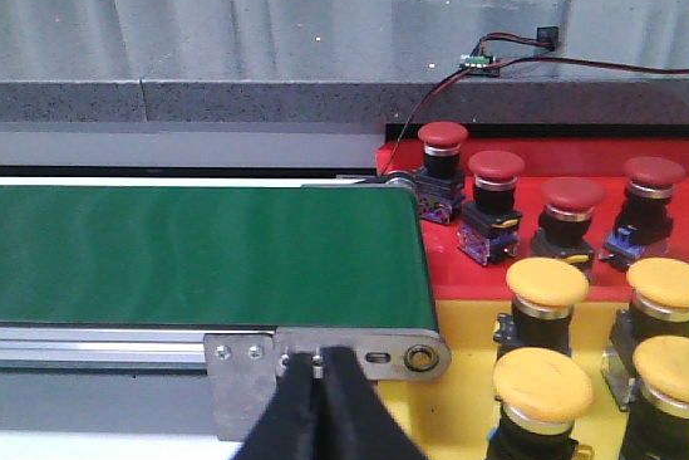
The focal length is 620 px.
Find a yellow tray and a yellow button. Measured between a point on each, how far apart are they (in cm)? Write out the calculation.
Yellow tray: pixel (449, 414), depth ≈ 33.3 cm
Yellow button: pixel (539, 381), depth ≈ 24.9 cm
Gap across the image ≈ 4.2 cm
Depth gap = 33.3 - 24.9 = 8.4 cm
Straight-line distance = √(gap across the image² + depth gap²) = √(4.2² + 8.4²) = 9.4 cm
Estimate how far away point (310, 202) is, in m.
0.399
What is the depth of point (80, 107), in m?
0.578
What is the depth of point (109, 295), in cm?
31.4
